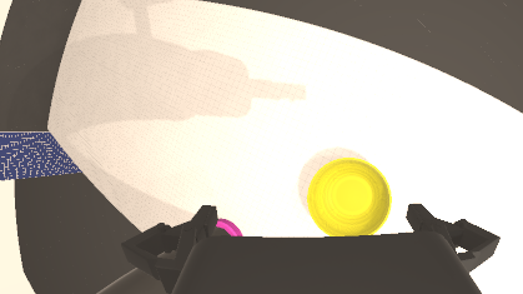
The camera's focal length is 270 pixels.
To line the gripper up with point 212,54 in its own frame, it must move 0.090 metres up.
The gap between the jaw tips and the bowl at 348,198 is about 0.275 metres.
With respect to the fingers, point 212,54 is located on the left.
